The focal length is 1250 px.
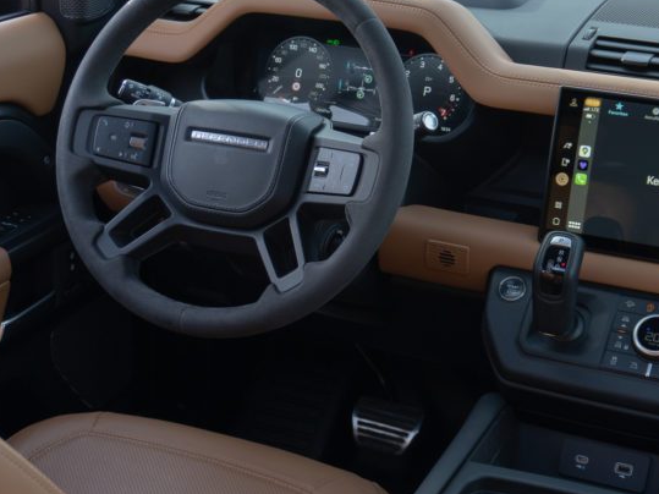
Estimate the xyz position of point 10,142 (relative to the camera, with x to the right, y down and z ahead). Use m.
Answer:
(-0.62, -0.20, 2.46)

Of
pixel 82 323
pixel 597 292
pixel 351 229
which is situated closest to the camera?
pixel 351 229

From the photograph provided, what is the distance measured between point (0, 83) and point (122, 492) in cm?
89

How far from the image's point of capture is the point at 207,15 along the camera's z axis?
2452 mm

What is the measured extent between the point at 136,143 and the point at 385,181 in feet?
1.45

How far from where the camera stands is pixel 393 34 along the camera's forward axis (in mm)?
2351

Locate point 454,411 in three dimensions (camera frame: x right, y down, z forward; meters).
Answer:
(0.27, 0.35, 2.69)

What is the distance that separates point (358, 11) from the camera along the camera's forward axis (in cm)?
181

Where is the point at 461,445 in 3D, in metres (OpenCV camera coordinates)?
(0.22, 0.32, 2.04)

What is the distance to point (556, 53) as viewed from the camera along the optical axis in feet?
7.47

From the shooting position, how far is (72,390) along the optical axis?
2662 mm

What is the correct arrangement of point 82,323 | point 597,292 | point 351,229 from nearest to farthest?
point 351,229 → point 597,292 → point 82,323

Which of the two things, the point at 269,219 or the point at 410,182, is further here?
the point at 410,182

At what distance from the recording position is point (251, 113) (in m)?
1.95

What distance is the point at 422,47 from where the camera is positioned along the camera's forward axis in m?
2.35

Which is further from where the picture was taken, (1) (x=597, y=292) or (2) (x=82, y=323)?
(2) (x=82, y=323)

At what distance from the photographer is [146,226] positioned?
2.07m

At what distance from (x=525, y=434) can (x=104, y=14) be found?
1.25 m

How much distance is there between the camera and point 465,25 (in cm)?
225

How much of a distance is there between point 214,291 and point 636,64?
3.38 feet

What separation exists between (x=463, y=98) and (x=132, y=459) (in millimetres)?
882

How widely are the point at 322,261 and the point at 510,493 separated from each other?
47 cm
